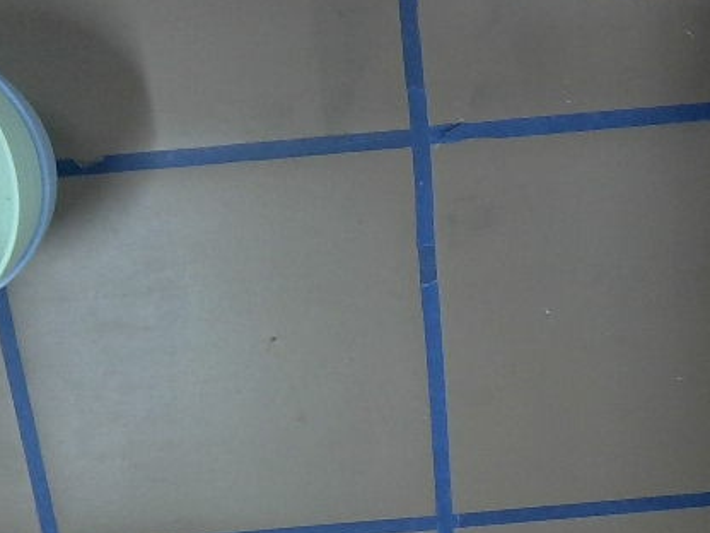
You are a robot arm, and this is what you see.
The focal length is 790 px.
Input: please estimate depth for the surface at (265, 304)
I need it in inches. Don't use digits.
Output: eighteen inches
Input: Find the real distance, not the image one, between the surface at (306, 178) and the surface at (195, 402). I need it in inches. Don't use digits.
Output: six inches
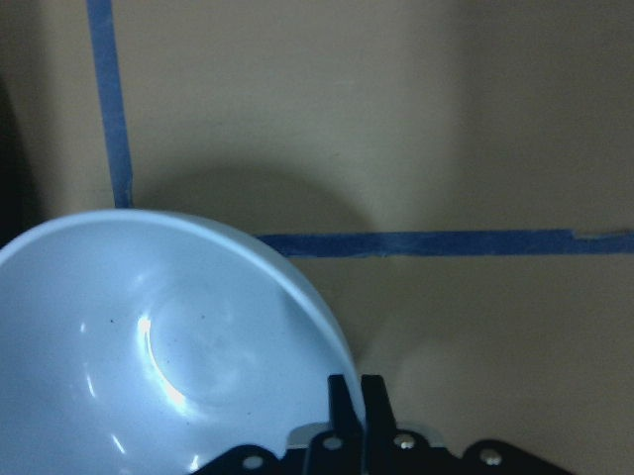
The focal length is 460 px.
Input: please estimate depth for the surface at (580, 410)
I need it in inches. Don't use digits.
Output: seven inches
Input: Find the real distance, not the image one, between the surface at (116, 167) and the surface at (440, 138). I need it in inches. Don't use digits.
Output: five inches
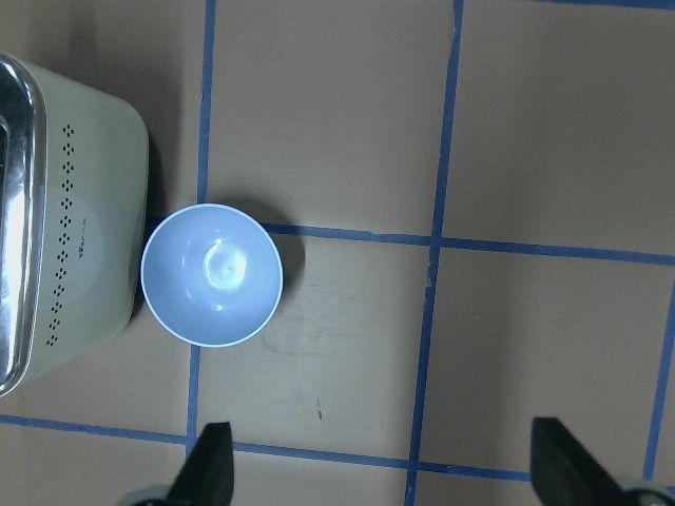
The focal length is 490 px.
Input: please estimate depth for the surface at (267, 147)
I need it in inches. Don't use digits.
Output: nineteen inches
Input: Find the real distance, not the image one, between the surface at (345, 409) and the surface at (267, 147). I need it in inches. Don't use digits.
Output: eleven inches
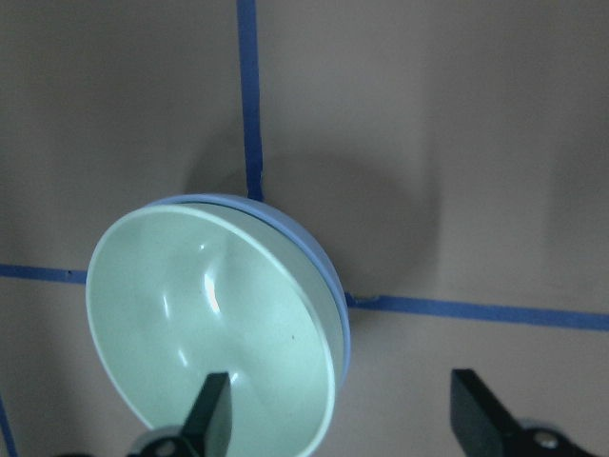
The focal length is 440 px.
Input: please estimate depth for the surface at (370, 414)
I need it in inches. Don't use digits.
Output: eleven inches
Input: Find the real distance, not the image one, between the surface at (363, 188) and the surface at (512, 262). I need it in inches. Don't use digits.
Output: three inches
